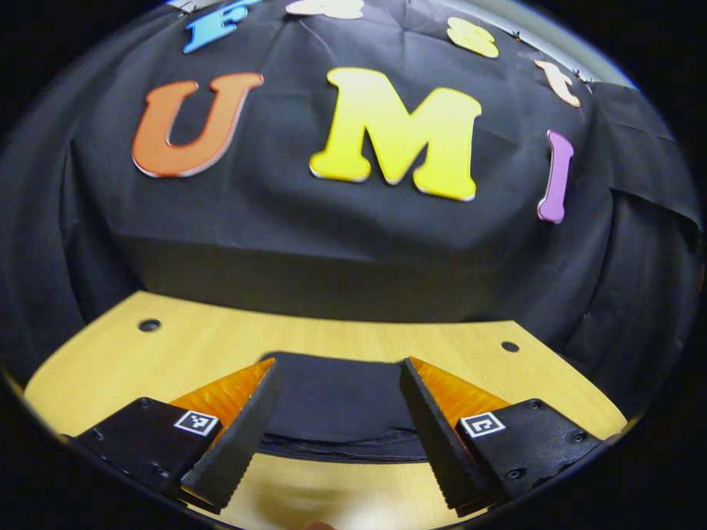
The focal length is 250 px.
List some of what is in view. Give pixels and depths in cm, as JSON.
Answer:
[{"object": "dark folded denim jeans", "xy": [335, 403], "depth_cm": 28.6}, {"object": "pale wooden tabletop", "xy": [335, 338], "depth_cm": 47.7}]

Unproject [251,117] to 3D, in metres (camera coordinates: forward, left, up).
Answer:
(0.382, 0.203, 0.339)

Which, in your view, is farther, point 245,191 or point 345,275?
point 345,275

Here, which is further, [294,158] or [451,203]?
[451,203]

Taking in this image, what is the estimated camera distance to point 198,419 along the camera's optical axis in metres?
0.058

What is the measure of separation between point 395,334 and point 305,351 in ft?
0.694

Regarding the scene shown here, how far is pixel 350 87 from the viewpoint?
37.9cm

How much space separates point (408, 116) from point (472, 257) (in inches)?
14.76

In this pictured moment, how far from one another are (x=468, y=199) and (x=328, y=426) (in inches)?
21.02

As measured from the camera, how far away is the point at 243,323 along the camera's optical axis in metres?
0.466

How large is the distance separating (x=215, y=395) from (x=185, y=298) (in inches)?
20.94

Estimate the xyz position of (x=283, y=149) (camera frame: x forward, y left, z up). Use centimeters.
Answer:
(40.5, 13.1, 24.8)

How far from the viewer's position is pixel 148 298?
0.469 meters

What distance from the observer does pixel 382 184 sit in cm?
44.7

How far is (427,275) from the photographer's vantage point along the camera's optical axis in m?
0.521

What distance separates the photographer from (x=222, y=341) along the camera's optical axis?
1.284 feet

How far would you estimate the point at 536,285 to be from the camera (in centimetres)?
57.1
